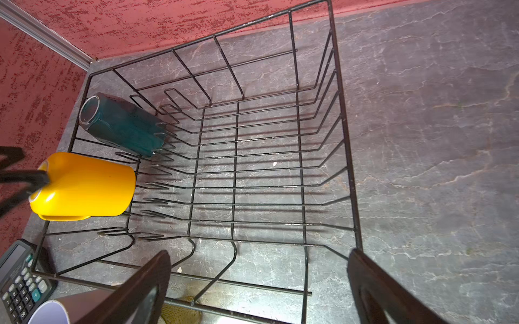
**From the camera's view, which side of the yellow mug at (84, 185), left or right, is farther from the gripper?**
left

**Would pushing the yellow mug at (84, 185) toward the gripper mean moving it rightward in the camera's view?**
yes

